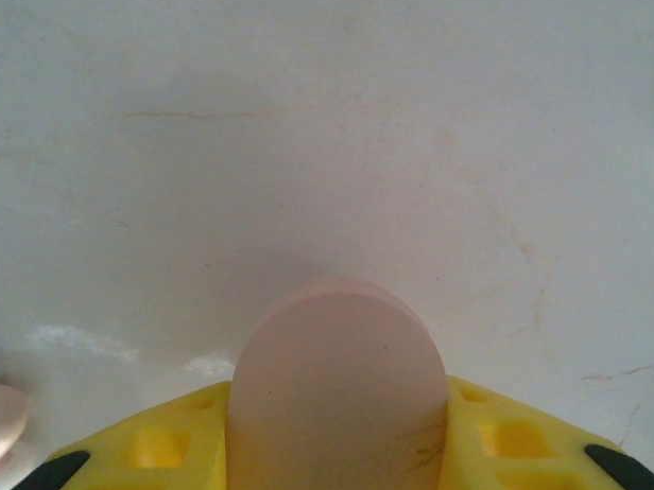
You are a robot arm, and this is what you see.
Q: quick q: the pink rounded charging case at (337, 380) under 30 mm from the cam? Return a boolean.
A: False
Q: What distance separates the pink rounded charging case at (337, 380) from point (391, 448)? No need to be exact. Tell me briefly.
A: Straight line: 16 mm.
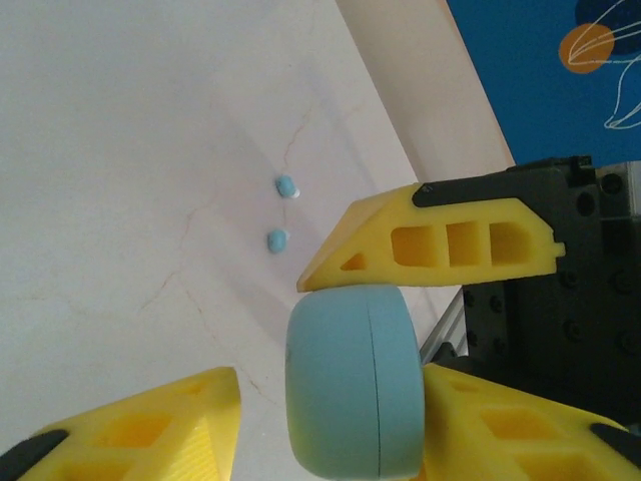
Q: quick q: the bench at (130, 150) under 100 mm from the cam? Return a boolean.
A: False
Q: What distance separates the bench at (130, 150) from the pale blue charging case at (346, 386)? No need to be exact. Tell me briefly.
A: Straight line: 284 mm.
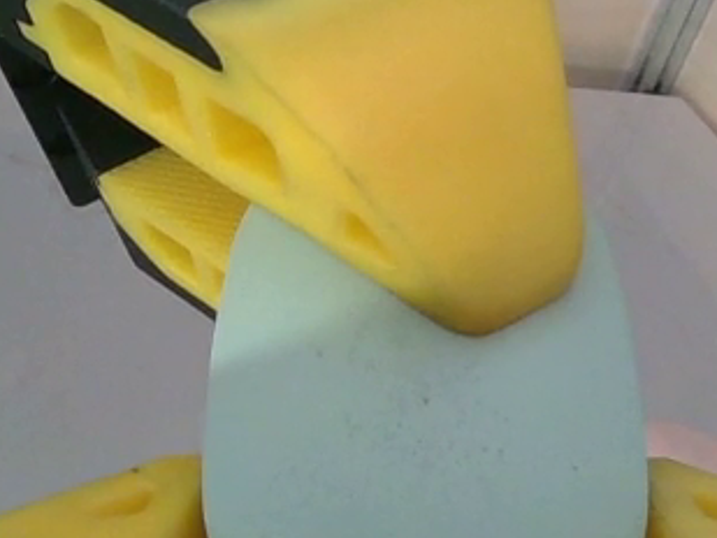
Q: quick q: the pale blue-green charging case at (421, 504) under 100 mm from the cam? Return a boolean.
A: True
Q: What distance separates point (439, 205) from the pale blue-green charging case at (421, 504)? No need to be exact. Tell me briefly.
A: Straight line: 25 mm.
